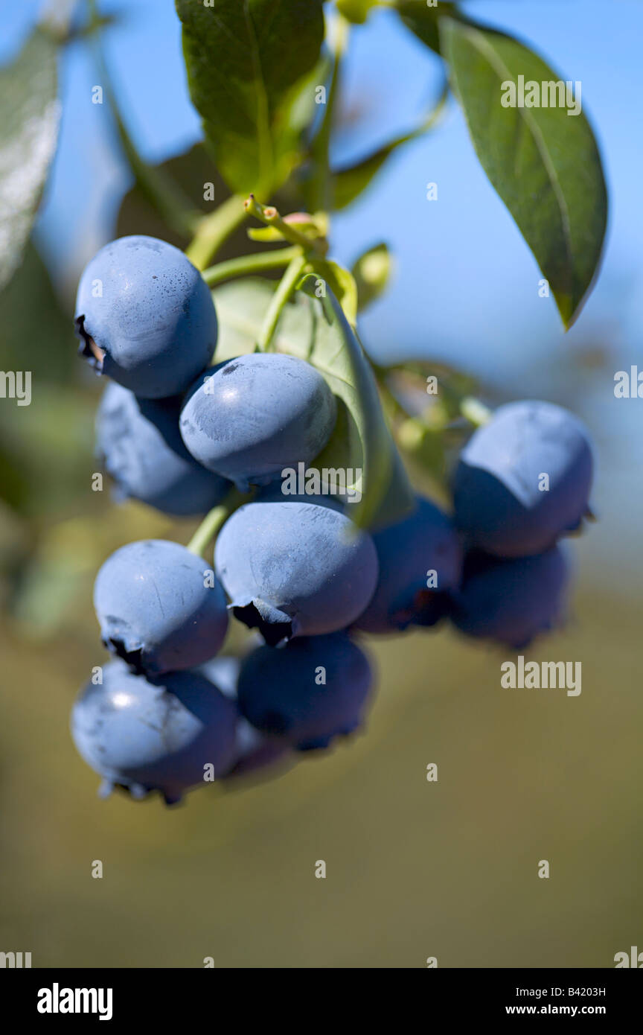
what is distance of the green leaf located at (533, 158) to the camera 120 mm
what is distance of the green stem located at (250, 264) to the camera 116 mm
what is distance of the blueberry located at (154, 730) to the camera 114 mm
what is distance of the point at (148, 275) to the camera 103 mm
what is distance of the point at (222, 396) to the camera 101 mm
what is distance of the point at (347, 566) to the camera 104 mm
